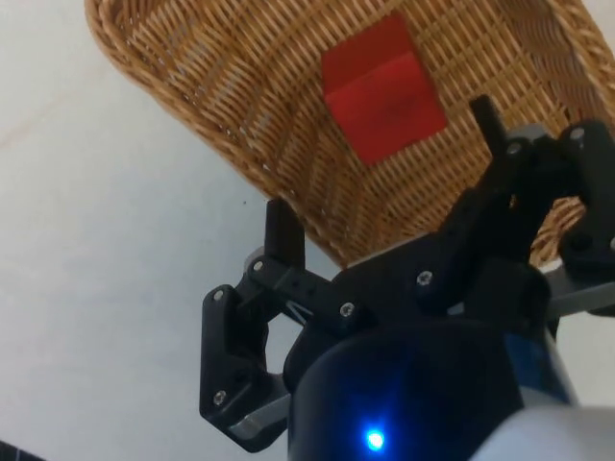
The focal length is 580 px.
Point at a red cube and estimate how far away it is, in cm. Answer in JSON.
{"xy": [381, 93], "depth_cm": 29.1}
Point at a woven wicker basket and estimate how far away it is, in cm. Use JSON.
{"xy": [232, 66], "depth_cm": 32.9}
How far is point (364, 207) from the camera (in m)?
0.40
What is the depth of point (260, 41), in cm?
32.6
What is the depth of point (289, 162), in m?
0.35
